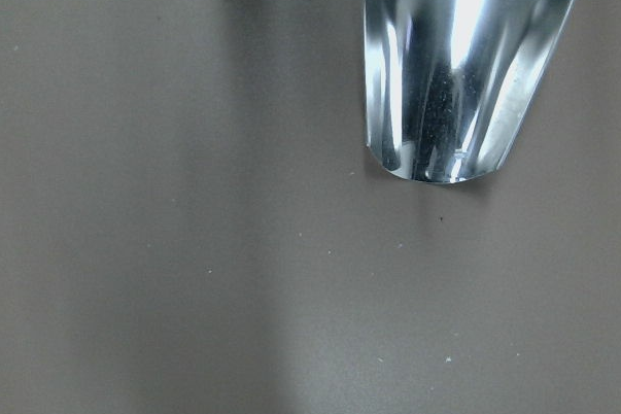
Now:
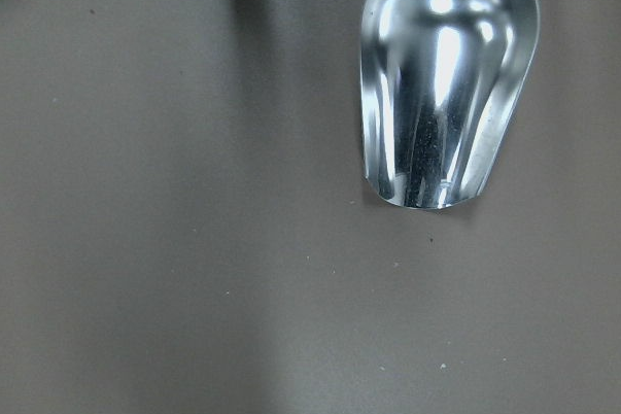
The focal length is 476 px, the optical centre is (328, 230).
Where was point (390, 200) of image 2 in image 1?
[396, 172]
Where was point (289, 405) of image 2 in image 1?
[277, 396]
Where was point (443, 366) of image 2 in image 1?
[448, 359]
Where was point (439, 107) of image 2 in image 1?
[456, 65]
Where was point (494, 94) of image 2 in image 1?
[523, 49]
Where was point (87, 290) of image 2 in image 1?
[54, 265]
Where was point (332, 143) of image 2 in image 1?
[330, 105]
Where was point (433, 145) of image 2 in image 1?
[447, 109]
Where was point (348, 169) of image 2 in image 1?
[349, 135]
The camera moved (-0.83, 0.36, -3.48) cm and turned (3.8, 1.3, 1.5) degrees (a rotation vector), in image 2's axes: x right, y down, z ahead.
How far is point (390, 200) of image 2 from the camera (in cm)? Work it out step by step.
In image 1: (396, 172)
Lens distortion: small
Without the rotation = (396, 172) rotated by (-3.8, -1.3, -1.5) degrees = (384, 202)
Shift in x = 384 - 390 = -6 px, too small to triangulate
Depth: about 28.7 cm
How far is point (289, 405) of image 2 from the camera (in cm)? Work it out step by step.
In image 1: (277, 396)
Lens distortion: small
Without the rotation = (277, 396) rotated by (-3.8, -1.3, -1.5) degrees = (269, 434)
Shift in y = 434 - 405 = 29 px
Pixels from centre = 434 - 230 = 204 px
Depth = (focal length * move down - pixels from centre * move ahead) / shift = (476 * 0.36 - 204 * (-3.48)) / 29 = (171.36 - (-709.92)) / 29 = 881.28 / 29 = 30.4 cm
